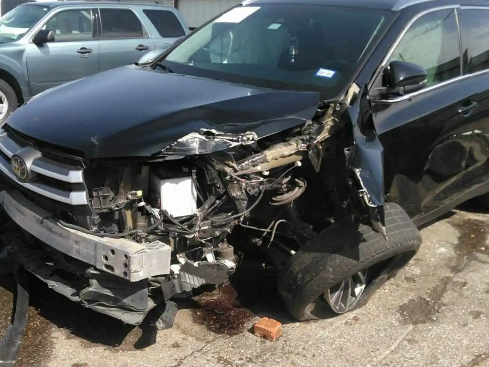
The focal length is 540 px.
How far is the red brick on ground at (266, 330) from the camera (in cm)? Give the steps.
Opposite edges: (254, 324), (282, 334)
Actual size ≈ 18.1 cm
Size in pixels = √((282 - 254)² + (334 - 324)²) = 30 px
Depth = focal length · actual size / size in pixels = 540 · 18.1 / 30 = 325.8 cm
